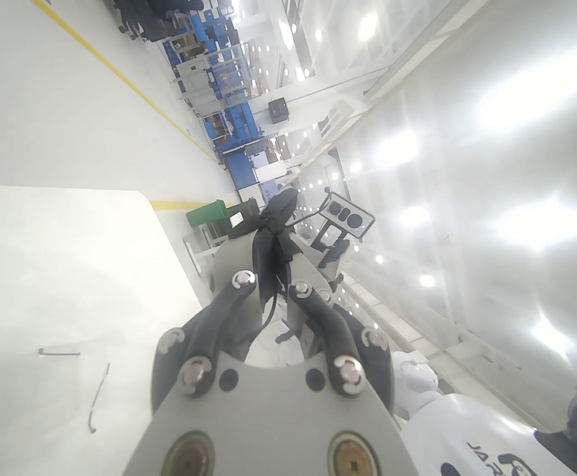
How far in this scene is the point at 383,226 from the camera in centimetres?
542.6

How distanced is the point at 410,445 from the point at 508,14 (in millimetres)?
4270

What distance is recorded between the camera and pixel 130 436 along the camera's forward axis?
349 millimetres

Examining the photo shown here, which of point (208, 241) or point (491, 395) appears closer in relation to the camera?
point (208, 241)

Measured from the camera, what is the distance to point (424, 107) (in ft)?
11.387

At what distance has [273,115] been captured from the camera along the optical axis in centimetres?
515.3

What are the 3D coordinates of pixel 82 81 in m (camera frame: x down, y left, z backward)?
(-1.256, 1.581, -1.627)

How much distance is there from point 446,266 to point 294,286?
530.6 centimetres

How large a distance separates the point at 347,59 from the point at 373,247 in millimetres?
4858

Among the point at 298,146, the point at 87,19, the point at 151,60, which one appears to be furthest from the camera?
the point at 298,146

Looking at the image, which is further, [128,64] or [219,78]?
[219,78]

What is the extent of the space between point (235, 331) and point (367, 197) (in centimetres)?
628.6

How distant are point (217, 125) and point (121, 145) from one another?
4.324 m

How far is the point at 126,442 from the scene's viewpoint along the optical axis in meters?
0.339

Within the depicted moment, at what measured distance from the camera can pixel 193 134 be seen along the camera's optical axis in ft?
14.324

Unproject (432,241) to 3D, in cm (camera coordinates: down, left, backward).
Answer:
(10.1, -323.7, -418.9)

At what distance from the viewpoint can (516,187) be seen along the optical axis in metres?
2.720

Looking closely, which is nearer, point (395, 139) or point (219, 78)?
point (395, 139)

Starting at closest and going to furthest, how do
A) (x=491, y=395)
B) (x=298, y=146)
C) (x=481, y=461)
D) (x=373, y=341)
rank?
(x=373, y=341) → (x=481, y=461) → (x=491, y=395) → (x=298, y=146)

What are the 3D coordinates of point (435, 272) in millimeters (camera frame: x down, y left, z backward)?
(794, -3452, -4390)

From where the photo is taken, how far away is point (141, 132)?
2.261 metres

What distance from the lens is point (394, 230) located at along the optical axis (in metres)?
5.137

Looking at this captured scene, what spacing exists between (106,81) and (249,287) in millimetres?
2957
